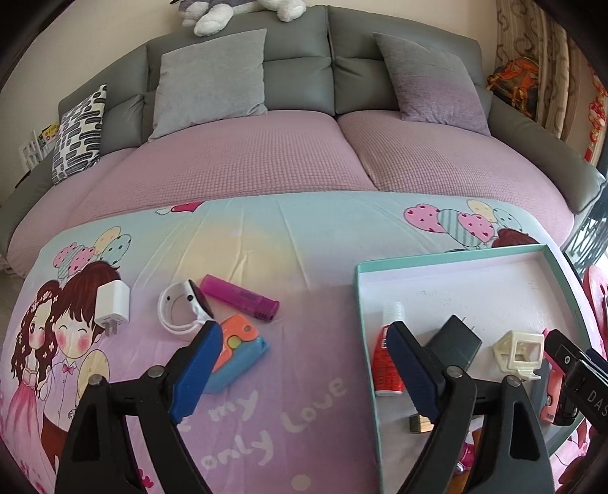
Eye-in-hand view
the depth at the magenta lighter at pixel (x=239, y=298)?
About 20.1 centimeters.
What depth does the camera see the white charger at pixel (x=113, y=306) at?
The white charger at pixel (x=113, y=306) sits about 17.6 centimeters away.
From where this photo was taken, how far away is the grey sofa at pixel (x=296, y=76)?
That's 63.0 centimeters.
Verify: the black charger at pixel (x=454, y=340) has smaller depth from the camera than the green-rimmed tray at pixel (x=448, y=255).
yes
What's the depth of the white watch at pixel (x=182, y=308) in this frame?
Depth: 20.3 centimeters.
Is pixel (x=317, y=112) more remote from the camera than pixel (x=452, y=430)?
yes
